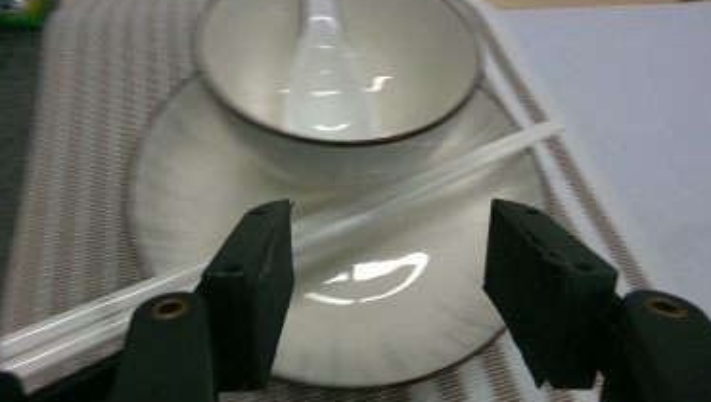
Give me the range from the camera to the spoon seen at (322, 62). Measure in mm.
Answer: Roughly 196 millimetres.
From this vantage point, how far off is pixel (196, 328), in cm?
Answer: Looks like 6.3 centimetres.
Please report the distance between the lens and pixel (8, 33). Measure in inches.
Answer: Its depth is about 45.3 inches.
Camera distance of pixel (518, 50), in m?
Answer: It's about 0.294 metres away.
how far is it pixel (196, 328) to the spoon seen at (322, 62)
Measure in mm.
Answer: Close to 158 millimetres.
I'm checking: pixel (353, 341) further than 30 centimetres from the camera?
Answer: no
